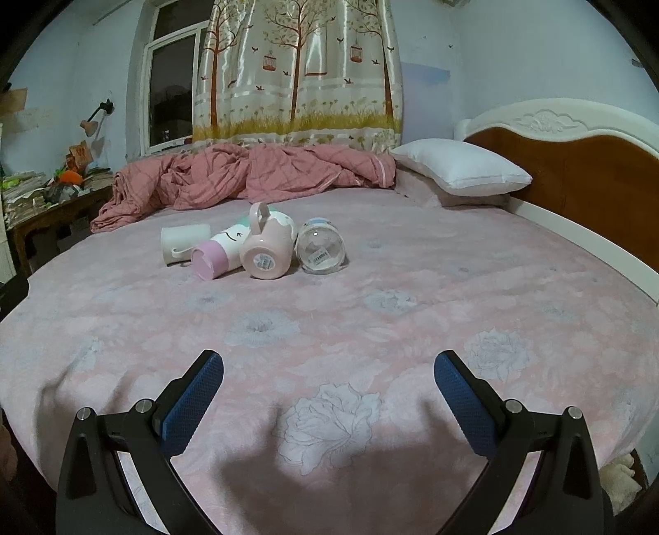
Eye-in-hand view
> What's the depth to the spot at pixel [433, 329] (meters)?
Roughly 0.260 meters.
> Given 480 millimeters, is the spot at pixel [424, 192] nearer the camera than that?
Nope.
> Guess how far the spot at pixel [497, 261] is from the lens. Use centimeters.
The camera is 43.0 centimeters from the spot at pixel [497, 261].
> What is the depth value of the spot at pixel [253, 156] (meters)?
1.096 meters, roughly.
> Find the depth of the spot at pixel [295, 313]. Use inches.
Approximately 12.1 inches.
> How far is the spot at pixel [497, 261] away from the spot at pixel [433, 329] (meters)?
I get 0.298 meters.
